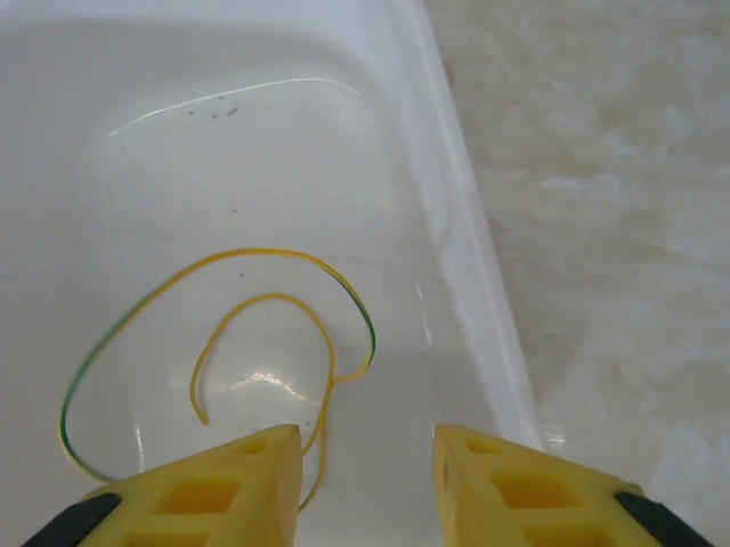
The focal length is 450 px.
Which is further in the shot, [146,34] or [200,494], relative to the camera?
[146,34]

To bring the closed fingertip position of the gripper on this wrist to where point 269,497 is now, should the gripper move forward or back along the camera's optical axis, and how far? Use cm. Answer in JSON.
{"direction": "back", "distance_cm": 2.7}

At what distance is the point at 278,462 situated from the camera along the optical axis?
74 mm

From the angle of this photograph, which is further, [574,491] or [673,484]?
[673,484]

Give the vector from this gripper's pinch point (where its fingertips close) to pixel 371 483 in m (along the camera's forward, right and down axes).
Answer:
(0.087, 0.002, 0.048)

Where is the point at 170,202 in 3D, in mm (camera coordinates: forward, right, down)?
(199, -87, -34)

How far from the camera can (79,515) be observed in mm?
59

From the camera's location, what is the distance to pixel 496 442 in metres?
0.081

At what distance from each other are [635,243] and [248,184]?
0.571 ft

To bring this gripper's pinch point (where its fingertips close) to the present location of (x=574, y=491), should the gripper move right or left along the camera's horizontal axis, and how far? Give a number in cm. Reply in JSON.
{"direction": "right", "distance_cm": 3.0}

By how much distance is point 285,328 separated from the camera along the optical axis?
19.1 centimetres

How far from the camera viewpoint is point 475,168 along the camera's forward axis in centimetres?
20.3

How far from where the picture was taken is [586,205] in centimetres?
19.9

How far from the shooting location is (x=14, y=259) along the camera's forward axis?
0.509 feet

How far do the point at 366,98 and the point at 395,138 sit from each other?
2.4 centimetres

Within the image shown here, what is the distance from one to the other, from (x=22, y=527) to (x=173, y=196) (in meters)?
0.148

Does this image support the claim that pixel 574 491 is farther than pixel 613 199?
No

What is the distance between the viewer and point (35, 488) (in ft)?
0.589

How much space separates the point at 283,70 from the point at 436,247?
10.8 cm

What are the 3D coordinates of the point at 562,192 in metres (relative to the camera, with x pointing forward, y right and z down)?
(0.200, 0.089, -0.039)

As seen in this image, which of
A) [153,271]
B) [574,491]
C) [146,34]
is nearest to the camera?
[574,491]

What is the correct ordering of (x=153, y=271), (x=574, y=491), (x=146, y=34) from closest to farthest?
(x=574, y=491)
(x=146, y=34)
(x=153, y=271)

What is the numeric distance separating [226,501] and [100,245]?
6.33 inches

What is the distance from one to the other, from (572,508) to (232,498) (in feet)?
0.167

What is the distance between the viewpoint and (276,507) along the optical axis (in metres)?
0.071

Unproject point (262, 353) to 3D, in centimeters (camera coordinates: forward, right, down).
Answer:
(18.9, -4.3, 3.2)

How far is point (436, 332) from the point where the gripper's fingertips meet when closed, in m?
0.096
